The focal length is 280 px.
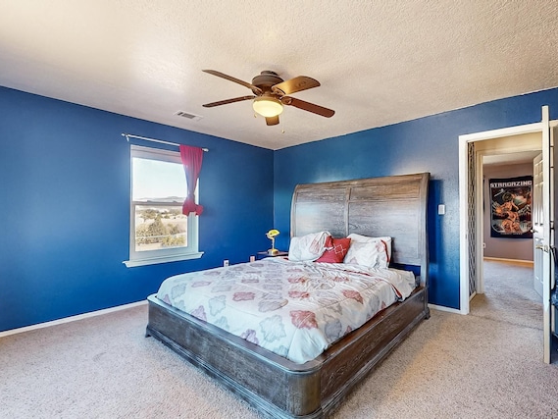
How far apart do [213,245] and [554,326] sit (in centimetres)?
427

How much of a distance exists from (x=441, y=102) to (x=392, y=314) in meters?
2.46

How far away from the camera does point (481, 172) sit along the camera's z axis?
14.9ft

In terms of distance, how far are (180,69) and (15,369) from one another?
2.83 meters

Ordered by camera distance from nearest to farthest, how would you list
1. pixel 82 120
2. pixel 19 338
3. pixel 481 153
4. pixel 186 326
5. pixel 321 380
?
1. pixel 321 380
2. pixel 186 326
3. pixel 19 338
4. pixel 82 120
5. pixel 481 153

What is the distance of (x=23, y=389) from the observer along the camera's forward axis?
2097 millimetres

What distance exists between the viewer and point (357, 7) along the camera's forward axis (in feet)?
5.79

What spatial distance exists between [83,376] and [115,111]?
2974mm

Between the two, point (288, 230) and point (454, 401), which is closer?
point (454, 401)

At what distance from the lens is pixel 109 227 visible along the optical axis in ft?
12.1

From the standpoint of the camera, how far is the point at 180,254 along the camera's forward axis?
172 inches

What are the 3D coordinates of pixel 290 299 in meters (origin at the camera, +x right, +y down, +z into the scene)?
(0.09, 0.69, 2.17)

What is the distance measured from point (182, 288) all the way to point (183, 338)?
426 mm

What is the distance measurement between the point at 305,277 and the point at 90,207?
108 inches

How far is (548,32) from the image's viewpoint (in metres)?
1.96

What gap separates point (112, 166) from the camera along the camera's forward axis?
12.2 ft

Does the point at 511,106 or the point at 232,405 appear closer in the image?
the point at 232,405

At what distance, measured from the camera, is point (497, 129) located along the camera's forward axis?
3.18 metres

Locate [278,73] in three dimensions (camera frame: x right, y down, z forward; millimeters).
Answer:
(-5, -1236, 2586)

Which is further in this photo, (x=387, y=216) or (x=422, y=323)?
(x=387, y=216)

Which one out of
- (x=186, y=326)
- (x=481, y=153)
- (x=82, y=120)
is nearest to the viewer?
(x=186, y=326)

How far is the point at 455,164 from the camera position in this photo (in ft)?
11.5

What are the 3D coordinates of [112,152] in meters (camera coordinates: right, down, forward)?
(-2.12, -0.73, 3.72)
